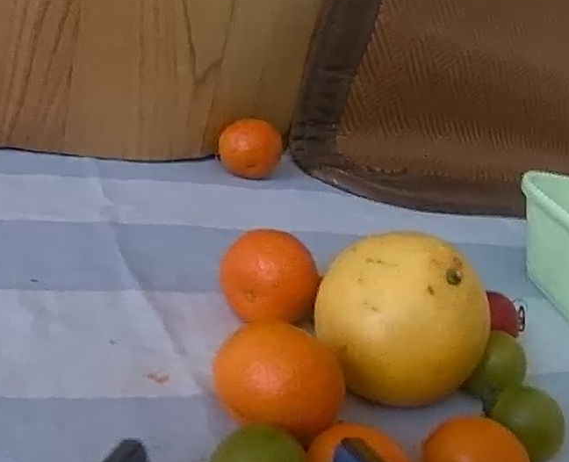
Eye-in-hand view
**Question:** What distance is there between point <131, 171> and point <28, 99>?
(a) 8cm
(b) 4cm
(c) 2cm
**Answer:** (a) 8cm

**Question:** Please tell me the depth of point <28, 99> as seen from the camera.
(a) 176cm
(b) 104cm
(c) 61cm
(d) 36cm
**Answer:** (d) 36cm

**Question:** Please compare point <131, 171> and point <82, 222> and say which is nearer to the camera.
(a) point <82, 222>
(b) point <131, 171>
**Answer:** (a) point <82, 222>

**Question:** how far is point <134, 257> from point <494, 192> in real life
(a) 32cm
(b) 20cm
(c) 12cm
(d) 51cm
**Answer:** (a) 32cm

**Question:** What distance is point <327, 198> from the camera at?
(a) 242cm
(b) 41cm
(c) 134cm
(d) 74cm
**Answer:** (b) 41cm

